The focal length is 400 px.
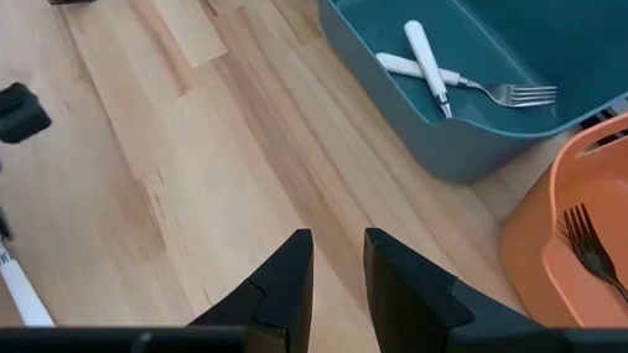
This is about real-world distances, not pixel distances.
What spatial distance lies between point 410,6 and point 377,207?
0.766 feet

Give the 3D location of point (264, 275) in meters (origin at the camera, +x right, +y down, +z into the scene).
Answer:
(-0.009, 0.019, 0.075)

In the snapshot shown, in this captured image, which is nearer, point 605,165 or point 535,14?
point 605,165

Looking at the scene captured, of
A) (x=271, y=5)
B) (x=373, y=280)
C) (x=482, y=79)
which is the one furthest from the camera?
(x=271, y=5)

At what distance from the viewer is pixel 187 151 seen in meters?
0.368

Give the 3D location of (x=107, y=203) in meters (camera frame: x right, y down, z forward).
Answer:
(-0.182, 0.024, 0.347)

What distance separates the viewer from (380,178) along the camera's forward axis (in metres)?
0.361

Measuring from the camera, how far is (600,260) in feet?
1.080

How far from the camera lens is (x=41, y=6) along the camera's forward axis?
1.436 ft

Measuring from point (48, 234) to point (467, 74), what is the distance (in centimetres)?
41.4

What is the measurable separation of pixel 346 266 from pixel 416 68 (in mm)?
206

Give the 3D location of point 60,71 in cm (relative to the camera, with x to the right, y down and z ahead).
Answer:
(-26.1, -10.8, 40.3)

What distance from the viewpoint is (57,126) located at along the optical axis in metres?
0.377

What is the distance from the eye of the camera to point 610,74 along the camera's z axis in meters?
0.326

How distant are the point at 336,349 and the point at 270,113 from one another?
21.7cm

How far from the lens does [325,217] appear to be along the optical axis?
1.133ft

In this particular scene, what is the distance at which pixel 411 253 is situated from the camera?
0.289 ft

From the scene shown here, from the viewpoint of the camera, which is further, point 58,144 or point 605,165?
point 58,144

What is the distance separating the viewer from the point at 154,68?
40.5 cm

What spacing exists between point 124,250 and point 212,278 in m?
0.079

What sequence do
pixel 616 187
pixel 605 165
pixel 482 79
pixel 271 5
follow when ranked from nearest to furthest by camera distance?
pixel 605 165
pixel 616 187
pixel 482 79
pixel 271 5

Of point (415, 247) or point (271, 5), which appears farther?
point (271, 5)

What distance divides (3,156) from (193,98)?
18.3 cm
